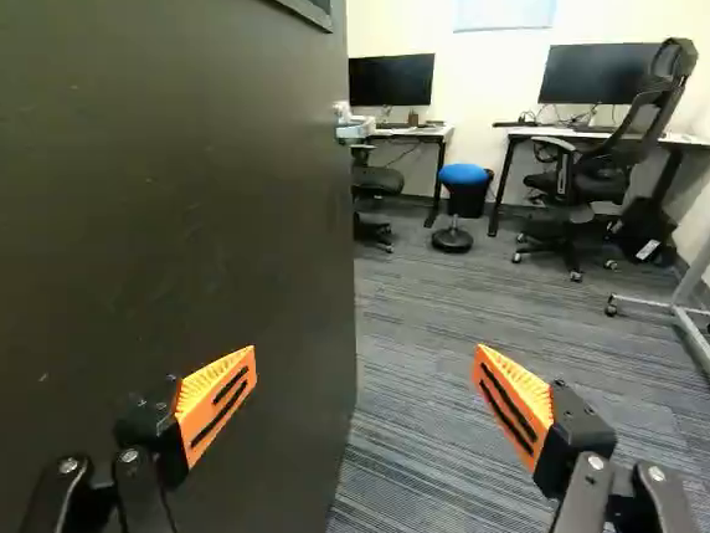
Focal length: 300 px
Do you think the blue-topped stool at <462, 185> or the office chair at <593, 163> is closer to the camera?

the office chair

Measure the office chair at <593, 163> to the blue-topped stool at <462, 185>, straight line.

70.3 cm

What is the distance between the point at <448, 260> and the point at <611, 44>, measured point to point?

174.3 cm

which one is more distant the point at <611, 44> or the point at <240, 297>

the point at <611, 44>

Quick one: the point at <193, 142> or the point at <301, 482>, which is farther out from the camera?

the point at <301, 482>

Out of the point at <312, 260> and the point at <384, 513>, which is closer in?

the point at <312, 260>

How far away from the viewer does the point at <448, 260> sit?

216.0 cm

